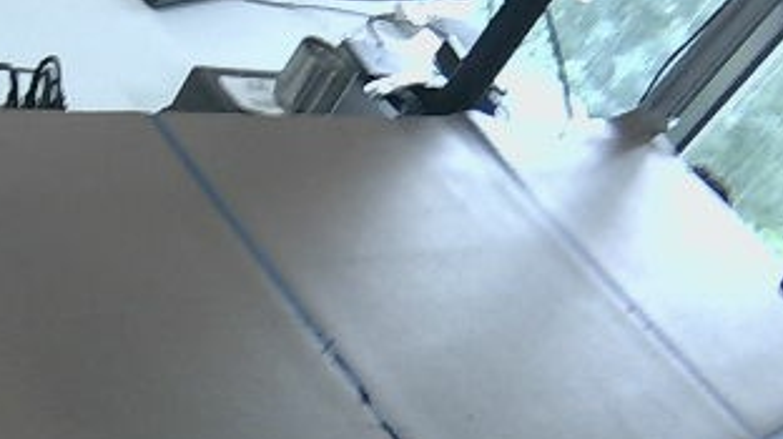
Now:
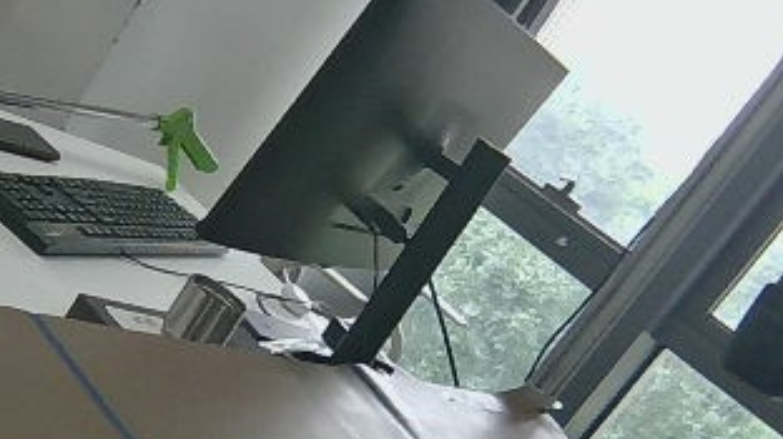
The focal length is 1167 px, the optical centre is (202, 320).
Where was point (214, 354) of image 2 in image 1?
[325, 129]
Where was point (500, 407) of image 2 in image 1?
[611, 134]
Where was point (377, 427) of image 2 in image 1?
[483, 184]
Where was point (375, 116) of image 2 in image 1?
out of view
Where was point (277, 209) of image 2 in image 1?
out of view
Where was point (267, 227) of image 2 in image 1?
out of view
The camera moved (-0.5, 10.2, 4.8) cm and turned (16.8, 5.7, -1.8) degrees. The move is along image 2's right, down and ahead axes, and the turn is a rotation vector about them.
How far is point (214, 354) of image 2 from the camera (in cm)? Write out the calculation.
In image 1: (325, 129)
Lens distortion: small
With the camera's turn undone = (325, 129) rotated by (-16.8, -5.7, 1.8) degrees = (208, 476)
Parallax in y = 476 - 354 = 122 px
Pixels from centre = 476 - 320 = 156 px
Depth = (focal length · move down - pixels from centre · move ahead) / parallax = (1167 · 10.2 - 156 · 4.8) / 122 = (11903.4 - 748.8) / 122 = 11154.6 / 122 = 91.4 cm
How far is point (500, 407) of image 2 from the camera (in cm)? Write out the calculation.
In image 1: (611, 134)
Lens distortion: small
With the camera's turn undone = (611, 134) rotated by (-16.8, -5.7, 1.8) degrees = (483, 490)
Parallax in y = 490 - 407 = 83 px
Pixels from centre = 490 - 320 = 170 px
Depth = (focal length · move down - pixels from centre · move ahead) / parallax = (1167 · 10.2 - 170 · 4.8) / 83 = (11903.4 - 816) / 83 = 11087.4 / 83 = 133.6 cm
